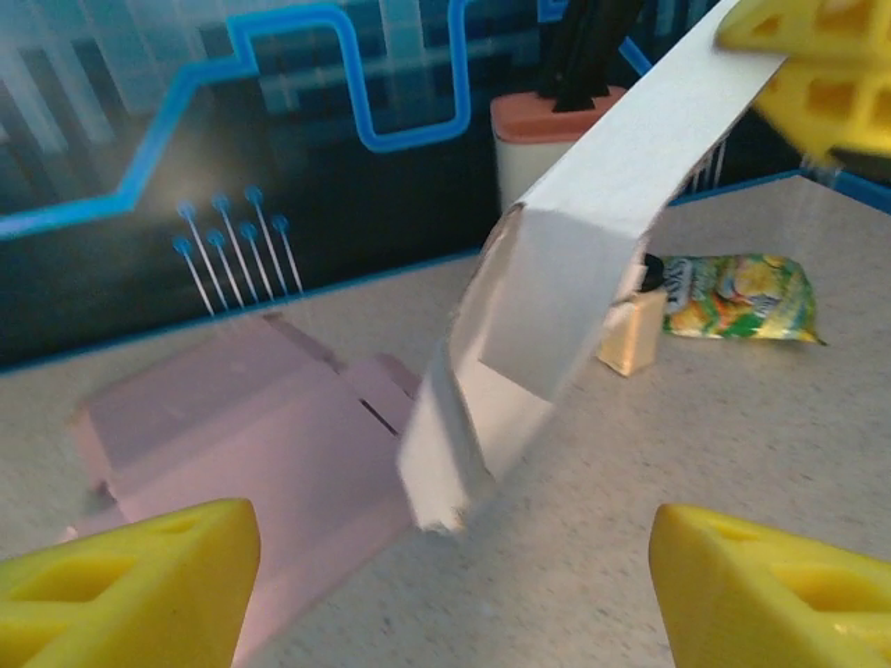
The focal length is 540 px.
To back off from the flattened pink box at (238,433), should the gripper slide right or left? Right.
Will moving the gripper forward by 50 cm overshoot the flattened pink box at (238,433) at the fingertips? Yes.
